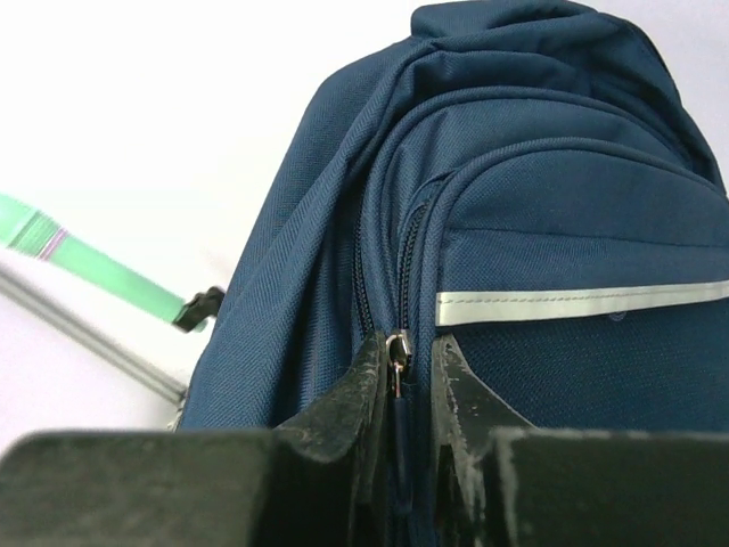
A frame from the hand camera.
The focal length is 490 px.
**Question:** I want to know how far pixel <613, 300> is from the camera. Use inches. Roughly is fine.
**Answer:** Roughly 7 in.

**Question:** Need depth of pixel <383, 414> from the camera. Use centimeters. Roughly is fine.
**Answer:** It's 8 cm away.

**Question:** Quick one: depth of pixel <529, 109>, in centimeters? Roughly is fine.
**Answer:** 18 cm from the camera.

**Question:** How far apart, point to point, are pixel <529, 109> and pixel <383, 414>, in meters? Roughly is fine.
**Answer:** Somewhere around 0.14 m.

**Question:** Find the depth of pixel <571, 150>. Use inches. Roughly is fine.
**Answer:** That's 7 in.

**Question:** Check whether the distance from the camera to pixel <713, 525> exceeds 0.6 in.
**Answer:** Yes.

